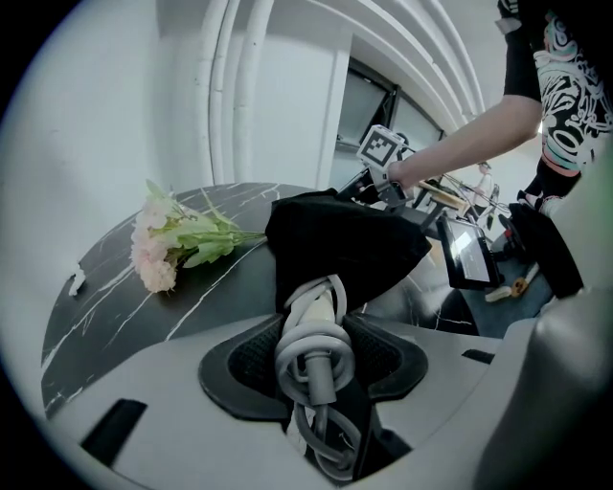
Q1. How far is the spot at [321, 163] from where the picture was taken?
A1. 39.5 in

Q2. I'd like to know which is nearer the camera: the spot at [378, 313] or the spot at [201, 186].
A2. the spot at [378, 313]

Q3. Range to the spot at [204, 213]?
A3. 11.2 in

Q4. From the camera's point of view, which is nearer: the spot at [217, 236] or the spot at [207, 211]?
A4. the spot at [217, 236]

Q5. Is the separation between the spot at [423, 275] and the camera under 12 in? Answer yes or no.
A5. yes

